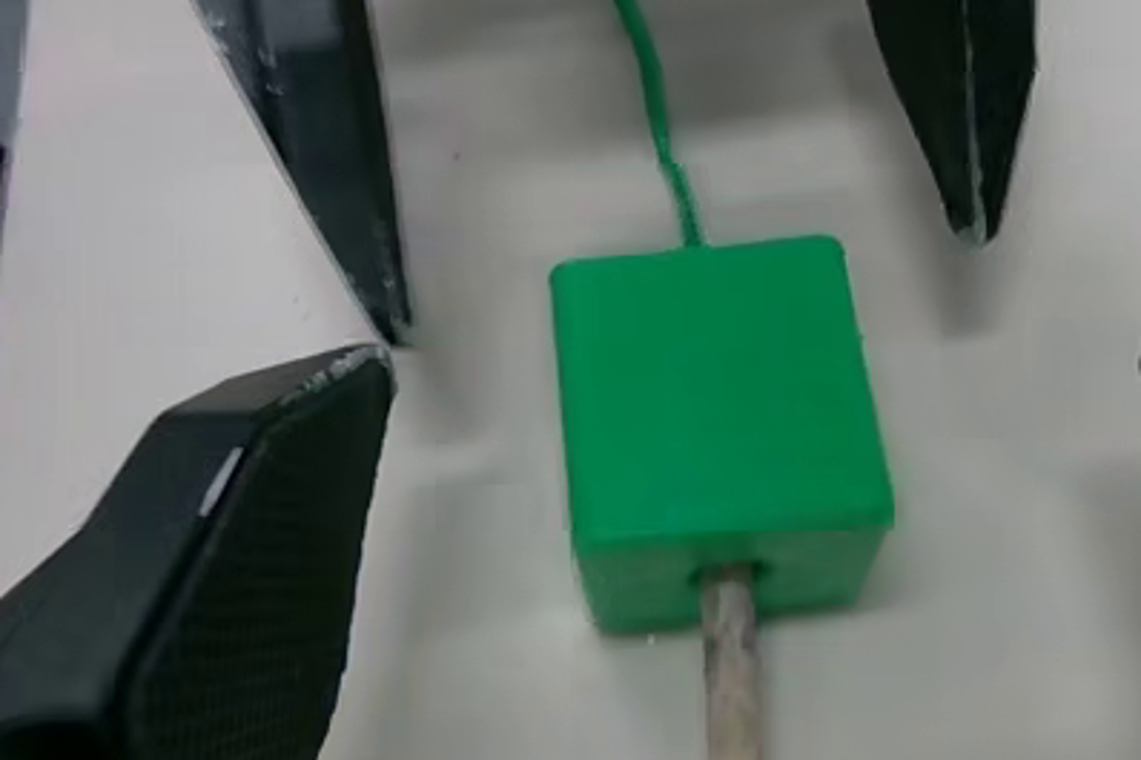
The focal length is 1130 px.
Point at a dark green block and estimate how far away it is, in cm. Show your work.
Position in the image: (718, 408)
Edges: (702, 247), (737, 561)
Apparent span = √((737 - 702)² + (561 - 247)²) = 316 px
Actual span ≈ 3.0 cm
Depth = focal length × actual span / apparent span = 1130 × 3.0 / 316 = 10.7 cm
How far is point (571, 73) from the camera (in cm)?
16.1
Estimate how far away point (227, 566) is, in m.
0.067
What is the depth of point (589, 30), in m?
0.166
